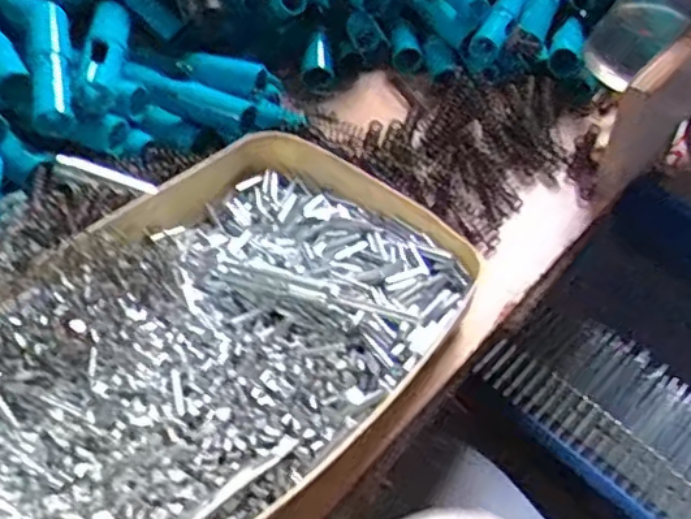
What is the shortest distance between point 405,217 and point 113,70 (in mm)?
264

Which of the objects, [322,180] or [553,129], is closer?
[322,180]

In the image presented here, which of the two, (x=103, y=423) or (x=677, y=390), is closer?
(x=103, y=423)

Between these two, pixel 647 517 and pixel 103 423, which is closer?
pixel 103 423

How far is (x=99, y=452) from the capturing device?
0.397m

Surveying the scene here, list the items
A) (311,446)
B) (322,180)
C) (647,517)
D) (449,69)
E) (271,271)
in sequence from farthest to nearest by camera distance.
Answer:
(449,69)
(647,517)
(322,180)
(271,271)
(311,446)

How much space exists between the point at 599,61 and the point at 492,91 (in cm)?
11.8

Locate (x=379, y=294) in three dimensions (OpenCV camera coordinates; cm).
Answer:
(2.2, 2.2, 47.6)

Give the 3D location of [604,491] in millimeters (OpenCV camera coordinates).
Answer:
(235, 210, 655)

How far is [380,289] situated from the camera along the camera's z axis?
0.481 meters

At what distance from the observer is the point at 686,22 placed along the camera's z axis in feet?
2.218

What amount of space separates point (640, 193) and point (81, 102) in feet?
1.761

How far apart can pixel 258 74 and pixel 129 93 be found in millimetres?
105

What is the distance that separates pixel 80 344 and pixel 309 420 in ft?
0.471

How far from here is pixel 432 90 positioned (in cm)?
70.3

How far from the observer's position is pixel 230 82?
634mm

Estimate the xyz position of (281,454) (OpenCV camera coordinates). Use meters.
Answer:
(-0.033, 0.103, 0.399)

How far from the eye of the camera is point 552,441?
69.1 centimetres

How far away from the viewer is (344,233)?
1.733ft

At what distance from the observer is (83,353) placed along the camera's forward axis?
44.6 centimetres

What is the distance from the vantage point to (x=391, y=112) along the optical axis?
69.0 centimetres

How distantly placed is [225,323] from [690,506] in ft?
1.483

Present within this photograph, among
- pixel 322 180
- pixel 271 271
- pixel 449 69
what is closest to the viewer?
pixel 271 271
